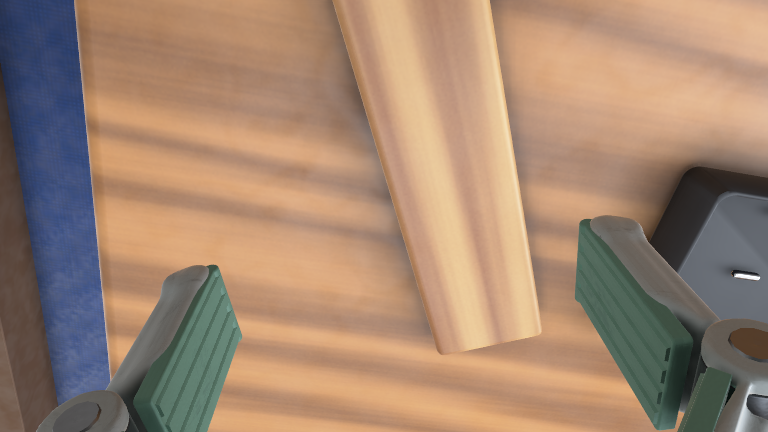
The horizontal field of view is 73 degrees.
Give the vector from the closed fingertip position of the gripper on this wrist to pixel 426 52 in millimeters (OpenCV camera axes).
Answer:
(16, -95, 112)

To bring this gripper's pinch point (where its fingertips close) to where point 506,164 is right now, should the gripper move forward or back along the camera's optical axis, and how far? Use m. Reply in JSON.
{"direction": "forward", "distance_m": 0.141}

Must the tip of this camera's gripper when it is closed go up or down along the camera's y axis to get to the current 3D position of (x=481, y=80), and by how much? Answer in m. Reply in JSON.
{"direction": "up", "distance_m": 0.084}

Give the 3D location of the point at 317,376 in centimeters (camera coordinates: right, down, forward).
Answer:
(-4.8, 11.7, 37.9)

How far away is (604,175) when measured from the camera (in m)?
0.305

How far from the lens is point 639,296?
0.102m

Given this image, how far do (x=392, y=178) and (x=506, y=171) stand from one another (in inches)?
2.40

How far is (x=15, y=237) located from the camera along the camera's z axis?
1015 millimetres

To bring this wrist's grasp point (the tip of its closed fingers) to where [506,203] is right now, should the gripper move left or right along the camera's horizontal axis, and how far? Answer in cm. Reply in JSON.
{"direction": "right", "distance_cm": 6.3}

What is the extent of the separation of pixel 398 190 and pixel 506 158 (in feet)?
0.195

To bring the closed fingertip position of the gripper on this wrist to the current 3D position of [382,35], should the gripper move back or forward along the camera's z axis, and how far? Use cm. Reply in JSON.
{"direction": "forward", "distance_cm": 10.8}

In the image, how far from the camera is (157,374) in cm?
10.0

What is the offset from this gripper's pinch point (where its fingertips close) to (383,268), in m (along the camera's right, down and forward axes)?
(-0.005, 0.016, 0.199)

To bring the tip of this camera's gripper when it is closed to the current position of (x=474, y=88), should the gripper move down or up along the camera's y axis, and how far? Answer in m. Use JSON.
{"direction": "up", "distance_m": 0.080}

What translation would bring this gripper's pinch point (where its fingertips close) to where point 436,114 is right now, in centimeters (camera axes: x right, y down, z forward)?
(2.2, -6.9, 12.7)

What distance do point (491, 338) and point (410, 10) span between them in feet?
0.676

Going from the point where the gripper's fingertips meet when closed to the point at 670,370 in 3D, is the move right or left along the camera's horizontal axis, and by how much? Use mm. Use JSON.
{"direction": "right", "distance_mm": 47}

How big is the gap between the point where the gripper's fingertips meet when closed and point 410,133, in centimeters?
14.5

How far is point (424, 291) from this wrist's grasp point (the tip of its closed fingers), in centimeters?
18.5

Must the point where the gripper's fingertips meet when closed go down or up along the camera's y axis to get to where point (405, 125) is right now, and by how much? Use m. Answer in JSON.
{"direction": "up", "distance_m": 0.064}
